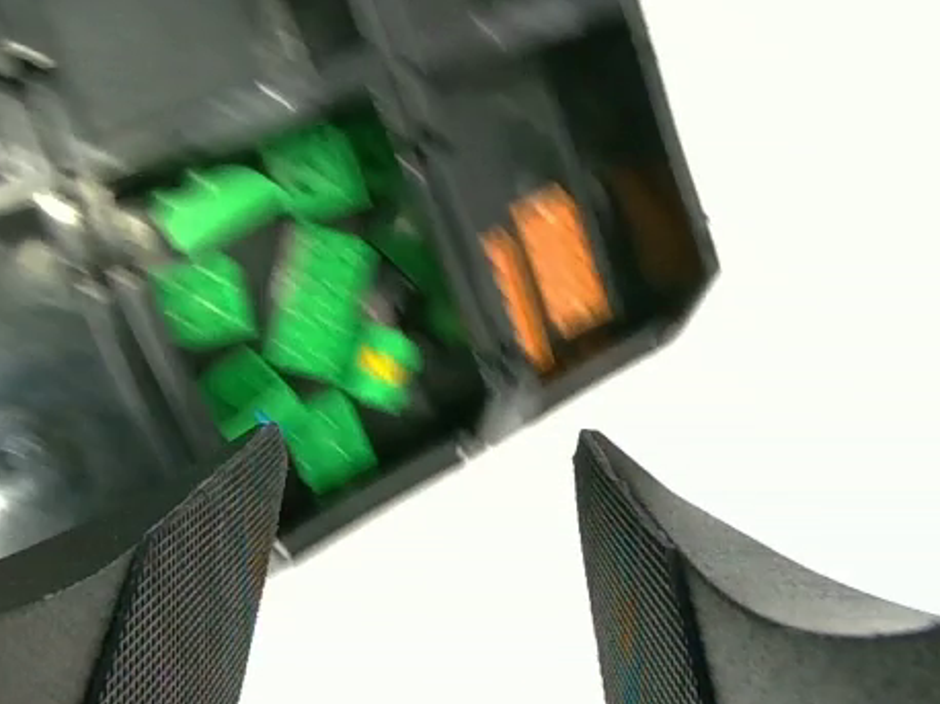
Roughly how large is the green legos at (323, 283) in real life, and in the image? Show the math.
Actual size ≈ 6.5 cm
Edges: (302, 374), (337, 230)
Size in the image = √((337 − 302)² + (374 − 230)²) = 148 px
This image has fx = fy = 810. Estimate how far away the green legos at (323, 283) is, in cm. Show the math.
Depth = focal length × actual size ÷ size in the image = 810 × 6.5 ÷ 148 = 35.6 cm
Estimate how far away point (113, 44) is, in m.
0.32
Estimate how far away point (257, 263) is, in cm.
34.3
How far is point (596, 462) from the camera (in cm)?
12.8
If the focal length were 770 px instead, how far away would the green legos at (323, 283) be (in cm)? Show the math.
Depth = focal length × actual size ÷ size in the image = 770 × 6.5 ÷ 148 = 33.8 cm
